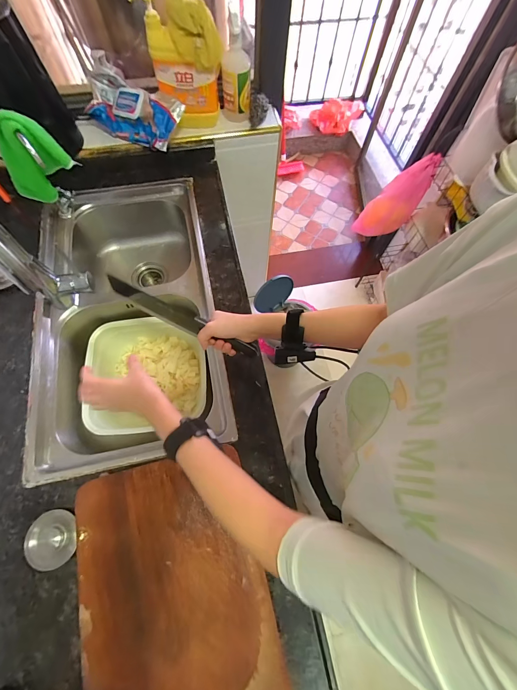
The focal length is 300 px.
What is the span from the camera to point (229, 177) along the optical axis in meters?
0.936

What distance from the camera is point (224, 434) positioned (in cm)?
57.2

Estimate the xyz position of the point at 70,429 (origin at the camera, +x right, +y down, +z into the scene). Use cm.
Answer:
(-42.6, 19.1, 67.1)

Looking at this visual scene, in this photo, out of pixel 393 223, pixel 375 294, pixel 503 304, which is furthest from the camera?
pixel 375 294

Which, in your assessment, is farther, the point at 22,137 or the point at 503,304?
the point at 22,137

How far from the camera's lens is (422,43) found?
171.4cm

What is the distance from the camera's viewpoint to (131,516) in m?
0.477

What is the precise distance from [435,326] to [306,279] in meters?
1.667

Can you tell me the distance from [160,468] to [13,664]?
1.043ft

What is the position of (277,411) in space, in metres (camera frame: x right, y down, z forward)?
(0.080, 0.277, 1.231)

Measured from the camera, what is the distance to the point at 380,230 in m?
1.198

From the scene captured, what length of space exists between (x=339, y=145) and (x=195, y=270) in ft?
6.530

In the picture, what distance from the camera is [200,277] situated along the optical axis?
73.3 centimetres

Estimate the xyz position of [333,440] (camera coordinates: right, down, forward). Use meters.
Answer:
(0.094, 0.118, 0.367)

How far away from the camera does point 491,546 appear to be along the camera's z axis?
0.154m

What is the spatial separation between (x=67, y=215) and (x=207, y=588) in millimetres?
914

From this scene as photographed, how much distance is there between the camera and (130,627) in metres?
0.423

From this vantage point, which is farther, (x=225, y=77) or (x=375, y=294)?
(x=375, y=294)

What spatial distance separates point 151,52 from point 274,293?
2.500 ft

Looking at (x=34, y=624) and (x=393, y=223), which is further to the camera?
(x=393, y=223)

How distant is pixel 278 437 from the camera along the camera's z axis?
0.573 metres

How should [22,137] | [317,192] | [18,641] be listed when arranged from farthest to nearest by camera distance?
[317,192] > [22,137] > [18,641]

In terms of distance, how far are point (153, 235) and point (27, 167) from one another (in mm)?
342
